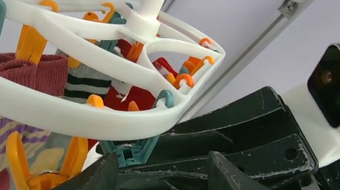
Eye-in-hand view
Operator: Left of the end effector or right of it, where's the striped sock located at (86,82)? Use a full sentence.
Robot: In this image, the striped sock located at (86,82) sits on the gripper's left.
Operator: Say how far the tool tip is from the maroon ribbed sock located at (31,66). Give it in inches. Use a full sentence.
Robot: Right now, the maroon ribbed sock located at (31,66) is 5.6 in from the gripper tips.
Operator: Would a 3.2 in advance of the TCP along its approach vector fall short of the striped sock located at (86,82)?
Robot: yes
